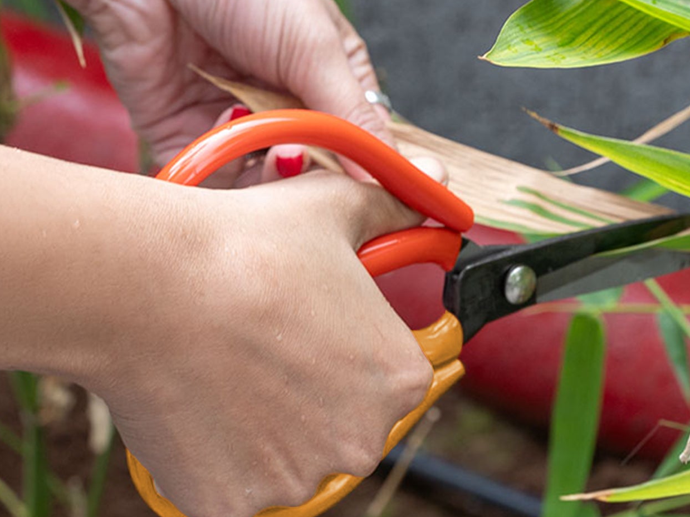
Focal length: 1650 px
measured depth of the dried brown leaf seen at [488, 176]: 19 inches.
